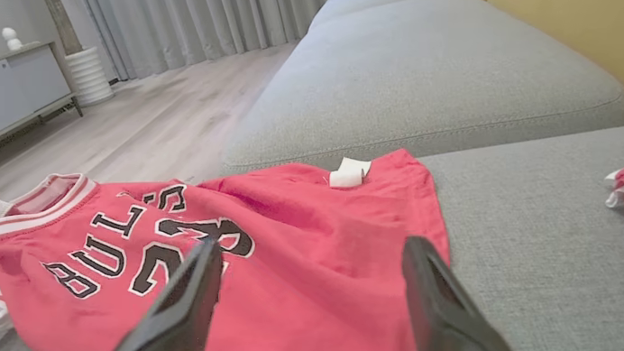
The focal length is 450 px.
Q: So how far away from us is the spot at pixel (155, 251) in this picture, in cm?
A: 29.5cm
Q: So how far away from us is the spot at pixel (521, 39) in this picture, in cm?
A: 74.9cm
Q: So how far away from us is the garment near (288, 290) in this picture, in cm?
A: 23.2cm
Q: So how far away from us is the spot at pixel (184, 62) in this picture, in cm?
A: 385.0cm
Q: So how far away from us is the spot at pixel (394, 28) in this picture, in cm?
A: 100.6cm
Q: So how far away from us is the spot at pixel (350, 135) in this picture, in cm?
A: 57.7cm
